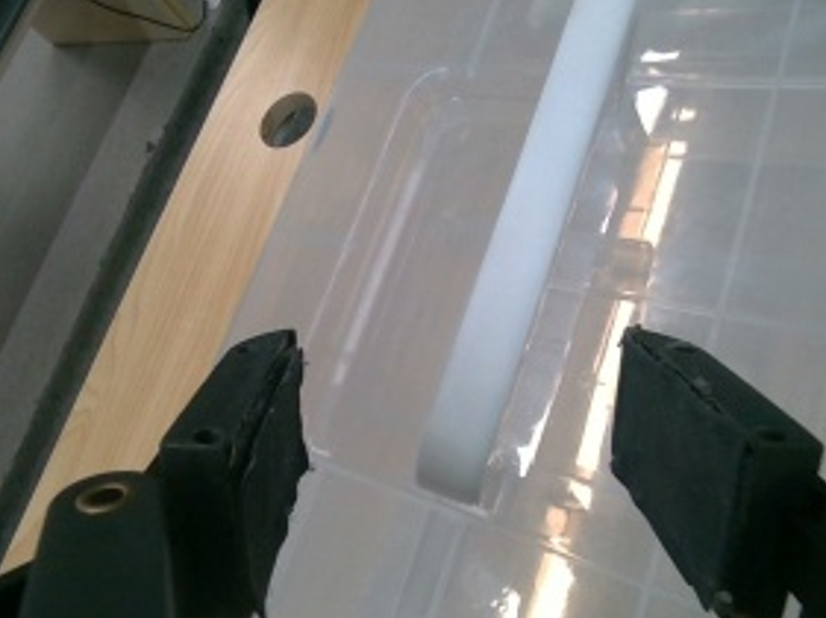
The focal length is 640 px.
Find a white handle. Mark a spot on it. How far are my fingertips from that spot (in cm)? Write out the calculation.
Where the fingertips would meet: at (449, 382), depth ≈ 11.4 cm
White handle: at (527, 239), depth ≈ 11.8 cm
Ahead = object depth − fingertip depth = 11.8 − 11.4 = 0.4 cm
Right of the fingertips ≈ 1.5 cm
Down from the fingertips ≈ -2.6 cm
Total distance = √(ahead² + right² + down²) = √(0.4² + 1.5² + (-2.6)²) = 3.0 cm
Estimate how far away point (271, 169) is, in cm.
47.5
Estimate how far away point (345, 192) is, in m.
0.438
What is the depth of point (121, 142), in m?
1.571
